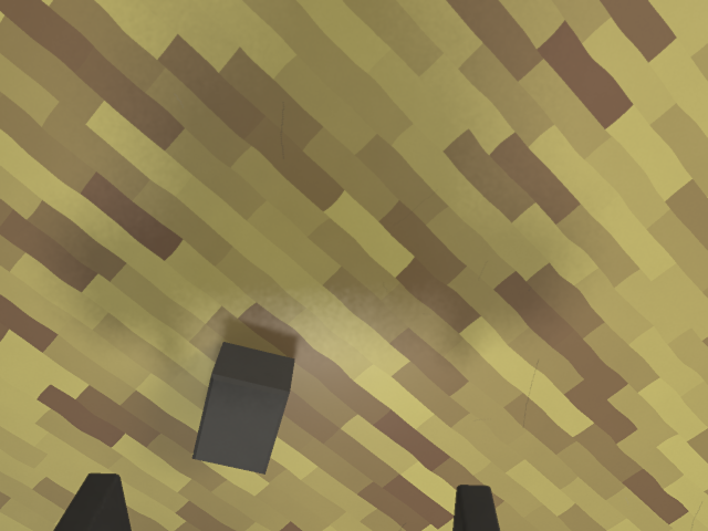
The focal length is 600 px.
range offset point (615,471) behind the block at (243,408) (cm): 3.7
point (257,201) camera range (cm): 17.1
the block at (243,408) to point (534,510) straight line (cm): 11.9
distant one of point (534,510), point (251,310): point (534,510)
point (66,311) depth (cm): 18.5
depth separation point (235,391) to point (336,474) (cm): 3.9
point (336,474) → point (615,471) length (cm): 10.0
